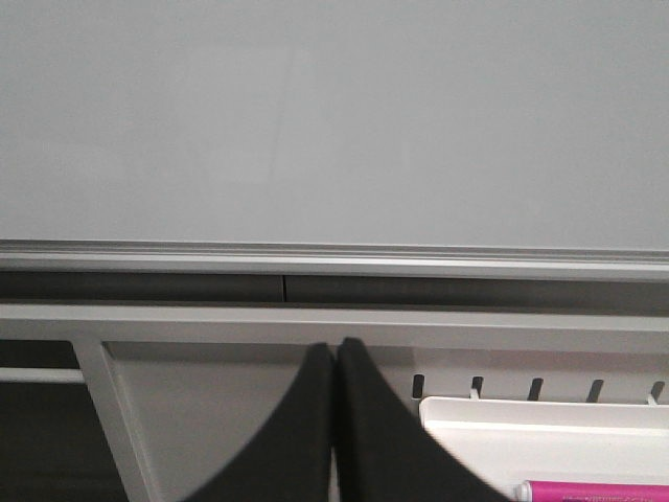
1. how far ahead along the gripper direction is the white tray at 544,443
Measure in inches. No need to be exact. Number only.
8
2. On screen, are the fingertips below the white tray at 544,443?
no
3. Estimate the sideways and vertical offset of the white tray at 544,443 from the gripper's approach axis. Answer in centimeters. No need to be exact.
right 15; down 20
